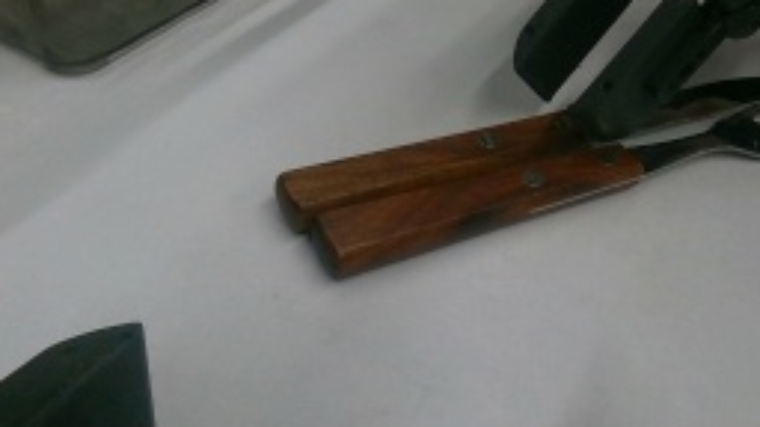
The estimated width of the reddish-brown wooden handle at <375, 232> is 0.015 m.
